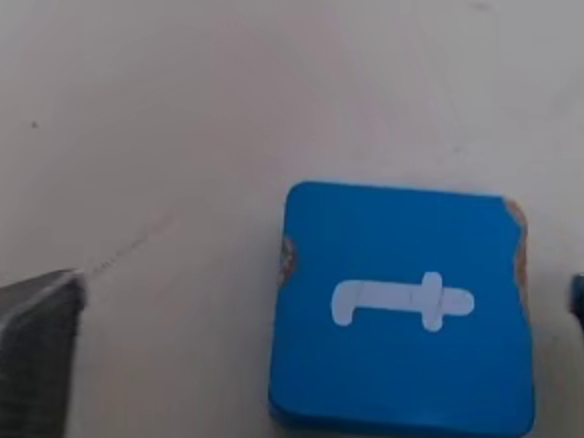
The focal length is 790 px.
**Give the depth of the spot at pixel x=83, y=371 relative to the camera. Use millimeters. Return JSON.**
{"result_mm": 102}

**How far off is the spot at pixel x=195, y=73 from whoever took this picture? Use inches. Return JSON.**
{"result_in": 5}

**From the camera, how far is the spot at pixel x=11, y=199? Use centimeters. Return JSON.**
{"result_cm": 11}

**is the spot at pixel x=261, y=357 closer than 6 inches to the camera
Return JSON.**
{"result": true}

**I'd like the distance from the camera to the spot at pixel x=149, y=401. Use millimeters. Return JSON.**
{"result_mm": 101}

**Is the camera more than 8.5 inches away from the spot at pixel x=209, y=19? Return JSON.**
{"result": false}

